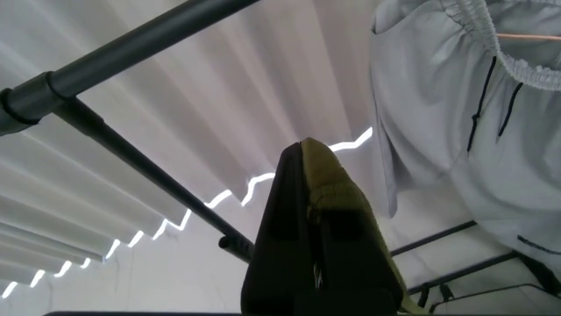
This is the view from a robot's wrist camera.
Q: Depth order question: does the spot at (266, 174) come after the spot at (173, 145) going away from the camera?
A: yes
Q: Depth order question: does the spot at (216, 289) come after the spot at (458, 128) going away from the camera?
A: yes
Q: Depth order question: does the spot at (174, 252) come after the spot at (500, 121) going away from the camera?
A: yes
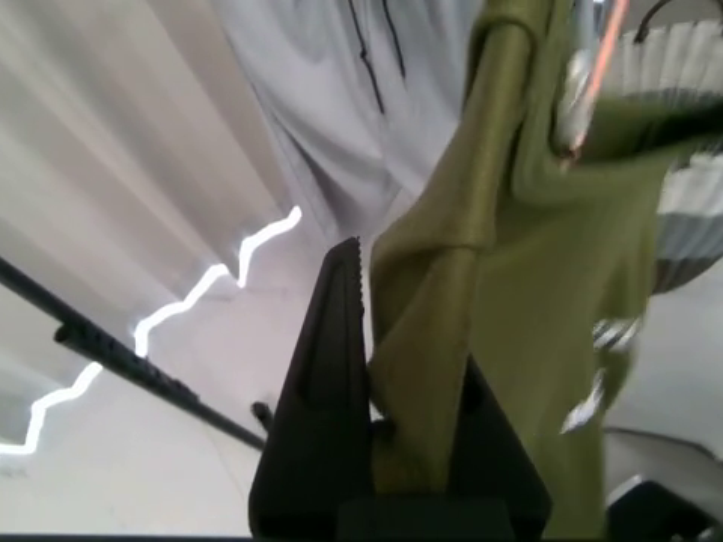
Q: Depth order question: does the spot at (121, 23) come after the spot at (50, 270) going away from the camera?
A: no
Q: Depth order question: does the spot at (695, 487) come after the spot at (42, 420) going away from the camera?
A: no
